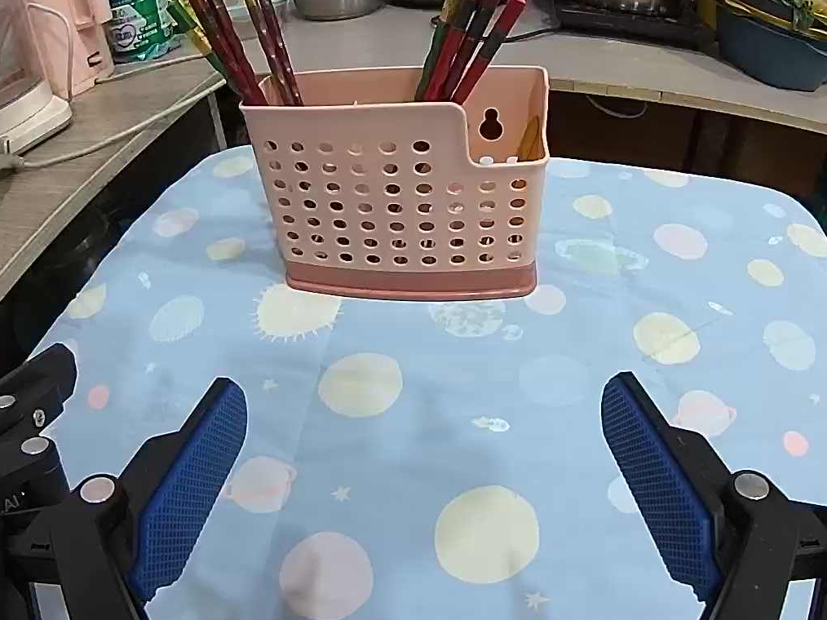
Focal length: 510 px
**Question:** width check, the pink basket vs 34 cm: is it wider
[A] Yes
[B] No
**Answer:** B

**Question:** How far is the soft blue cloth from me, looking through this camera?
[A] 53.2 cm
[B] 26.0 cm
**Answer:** B

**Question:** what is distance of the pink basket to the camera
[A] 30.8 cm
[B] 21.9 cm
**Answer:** A

